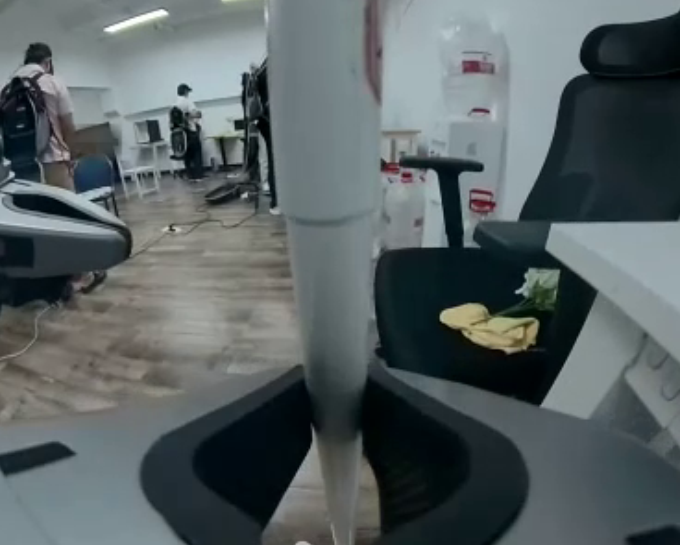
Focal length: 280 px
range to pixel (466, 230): 118 cm
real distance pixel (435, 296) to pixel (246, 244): 179 cm
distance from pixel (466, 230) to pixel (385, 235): 77 cm
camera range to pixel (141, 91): 427 cm
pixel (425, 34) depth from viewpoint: 191 cm
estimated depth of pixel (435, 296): 66 cm
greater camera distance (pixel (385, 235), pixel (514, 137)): pixel (385, 235)
